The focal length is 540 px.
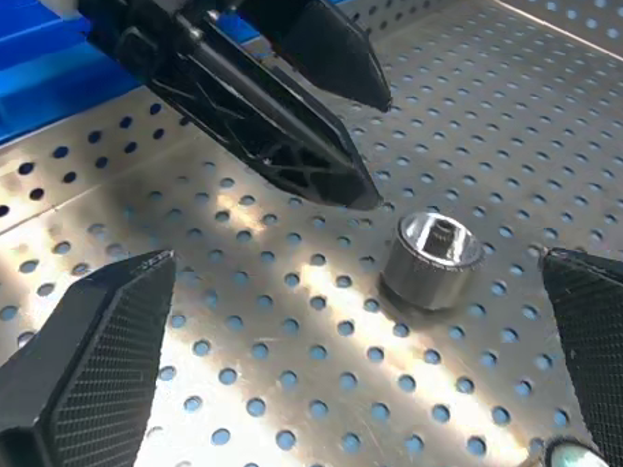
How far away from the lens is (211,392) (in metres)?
0.191

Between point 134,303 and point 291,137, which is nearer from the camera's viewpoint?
point 134,303

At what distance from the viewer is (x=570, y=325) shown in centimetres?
9.4

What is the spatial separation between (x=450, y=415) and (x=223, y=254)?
0.357ft

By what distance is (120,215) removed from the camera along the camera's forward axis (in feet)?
0.787

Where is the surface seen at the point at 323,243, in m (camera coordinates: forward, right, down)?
(0.238, 0.005, 0.004)

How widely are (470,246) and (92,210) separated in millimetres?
164

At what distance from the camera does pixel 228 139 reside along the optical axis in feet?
0.546

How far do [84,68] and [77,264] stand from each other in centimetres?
8.3

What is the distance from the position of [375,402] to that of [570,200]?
15.4 centimetres

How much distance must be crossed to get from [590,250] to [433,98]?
123 millimetres

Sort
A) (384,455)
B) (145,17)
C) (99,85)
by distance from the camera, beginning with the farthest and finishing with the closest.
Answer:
(99,85)
(384,455)
(145,17)

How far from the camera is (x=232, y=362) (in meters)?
0.199

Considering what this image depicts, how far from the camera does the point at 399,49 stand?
348mm

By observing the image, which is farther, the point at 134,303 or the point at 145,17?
the point at 145,17

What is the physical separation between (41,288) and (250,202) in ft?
0.313

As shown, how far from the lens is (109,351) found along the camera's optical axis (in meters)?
0.070

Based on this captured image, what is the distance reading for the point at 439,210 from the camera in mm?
260

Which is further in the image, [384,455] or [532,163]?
[532,163]

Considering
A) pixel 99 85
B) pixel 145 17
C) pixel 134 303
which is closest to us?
pixel 134 303

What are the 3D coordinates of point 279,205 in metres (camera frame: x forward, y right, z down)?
(0.250, -0.015, -0.013)

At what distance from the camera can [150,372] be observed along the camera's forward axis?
8.8 centimetres

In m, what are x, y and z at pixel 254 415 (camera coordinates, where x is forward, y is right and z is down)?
(0.188, -0.020, 0.063)
